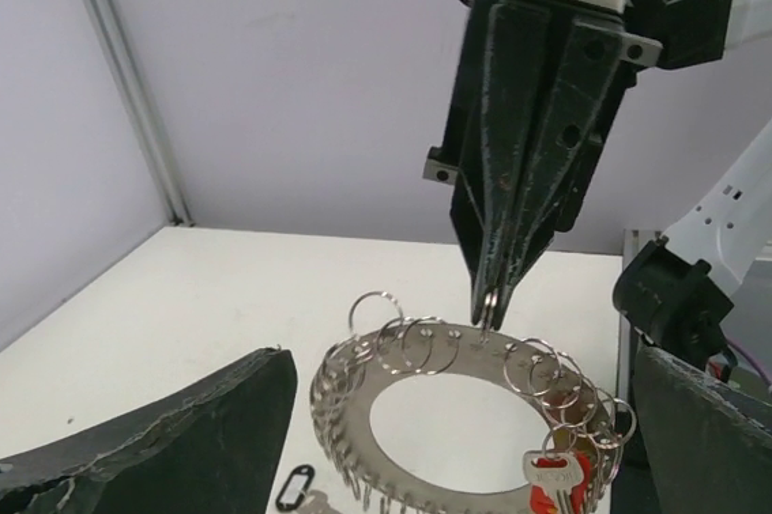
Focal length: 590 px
To place a cup beside the key at (316, 507) on the side away from the red tag at (541, 503), should it go left or right of the key at (316, 507) in the image?
=> left
After swapping the red tag at (541, 503) with the key at (316, 507), is the red tag at (541, 503) on the left or right side of the key at (316, 507), as seen by the camera?
=> left
If the only one of the red tag at (541, 503) and the key at (316, 507) left unmoved is the one nearest the lens, is the red tag at (541, 503) left unmoved?
=> yes
